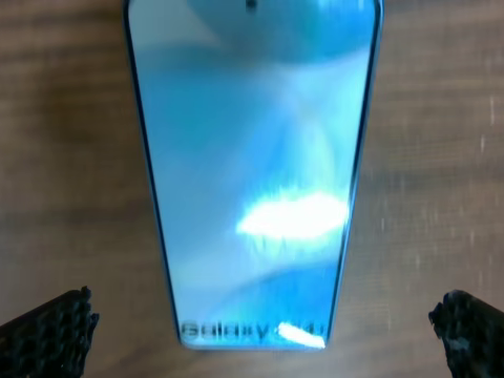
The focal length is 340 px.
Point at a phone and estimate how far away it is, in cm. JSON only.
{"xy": [252, 67], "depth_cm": 11.0}
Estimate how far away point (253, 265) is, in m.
0.149
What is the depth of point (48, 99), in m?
0.122
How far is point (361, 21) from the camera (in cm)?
10.2
